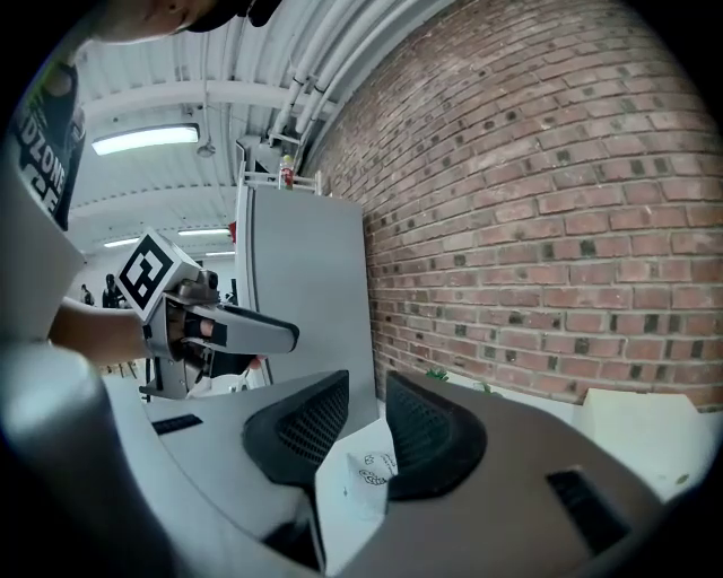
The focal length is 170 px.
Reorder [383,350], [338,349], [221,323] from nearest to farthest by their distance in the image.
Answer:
1. [221,323]
2. [338,349]
3. [383,350]

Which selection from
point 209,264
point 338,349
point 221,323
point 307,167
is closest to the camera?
point 221,323

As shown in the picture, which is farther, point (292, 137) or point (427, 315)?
point (292, 137)

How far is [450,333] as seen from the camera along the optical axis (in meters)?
0.56

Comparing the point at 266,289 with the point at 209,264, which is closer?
the point at 266,289

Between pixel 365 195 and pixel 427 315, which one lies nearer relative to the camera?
pixel 427 315

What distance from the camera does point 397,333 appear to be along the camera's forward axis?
2.589 feet

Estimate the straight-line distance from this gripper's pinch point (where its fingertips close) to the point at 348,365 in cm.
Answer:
73.4

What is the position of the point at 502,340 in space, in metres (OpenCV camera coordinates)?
(0.407, 0.155, 0.411)

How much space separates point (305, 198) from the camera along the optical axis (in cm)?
65.2

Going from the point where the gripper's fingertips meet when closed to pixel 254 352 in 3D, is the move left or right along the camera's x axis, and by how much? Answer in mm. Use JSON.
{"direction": "left", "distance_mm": 89}

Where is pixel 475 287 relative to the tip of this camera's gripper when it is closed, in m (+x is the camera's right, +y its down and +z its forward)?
(0.352, -0.055, 0.371)

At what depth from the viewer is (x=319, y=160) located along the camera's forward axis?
4.719 ft

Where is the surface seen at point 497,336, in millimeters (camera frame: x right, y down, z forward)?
(398, 146, 422)

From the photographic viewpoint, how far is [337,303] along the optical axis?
29.09 inches

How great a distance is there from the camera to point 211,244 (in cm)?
346.2

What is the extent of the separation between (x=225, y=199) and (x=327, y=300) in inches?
137.93

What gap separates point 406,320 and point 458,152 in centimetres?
67.9

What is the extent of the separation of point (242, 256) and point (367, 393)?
86.7 centimetres

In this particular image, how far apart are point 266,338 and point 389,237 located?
28.56 inches

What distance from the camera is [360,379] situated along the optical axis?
80.6 cm

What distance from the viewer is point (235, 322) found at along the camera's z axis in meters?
0.12

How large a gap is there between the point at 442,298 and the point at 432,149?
1.870ft

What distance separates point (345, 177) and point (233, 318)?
1217 mm

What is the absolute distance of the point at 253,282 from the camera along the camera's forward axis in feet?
1.79

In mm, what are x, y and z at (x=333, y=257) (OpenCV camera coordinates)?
(-133, -132, 731)

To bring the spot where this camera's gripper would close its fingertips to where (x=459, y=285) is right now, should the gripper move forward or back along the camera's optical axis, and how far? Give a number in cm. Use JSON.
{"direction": "forward", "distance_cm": 41.4}
